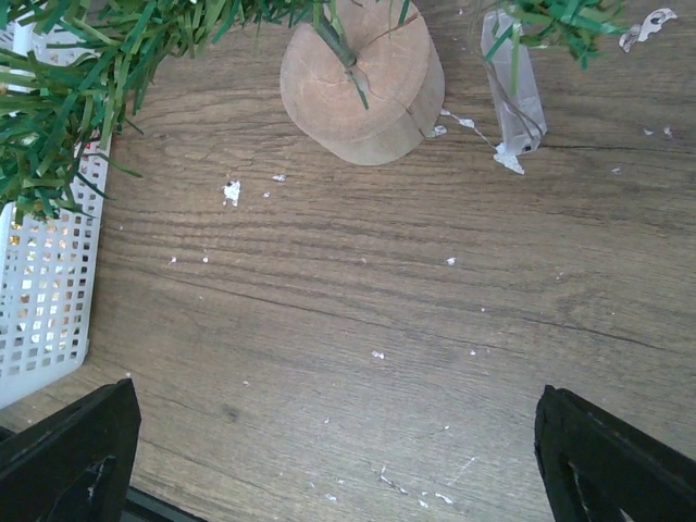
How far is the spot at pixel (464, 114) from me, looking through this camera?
About 271 millimetres.

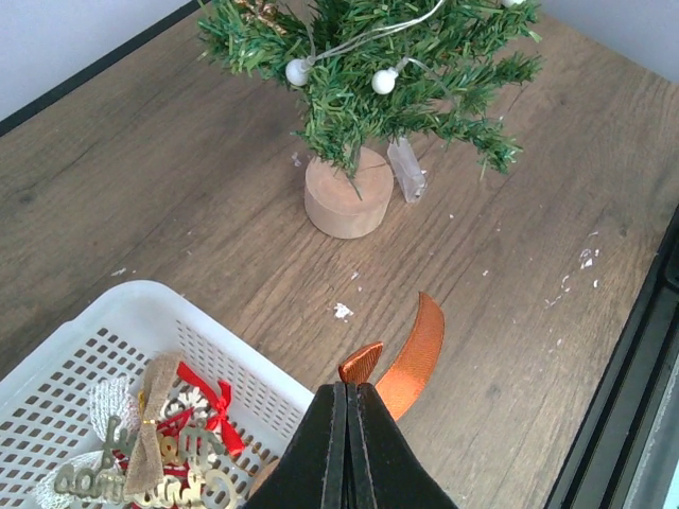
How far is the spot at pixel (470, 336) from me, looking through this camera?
About 438 millimetres.

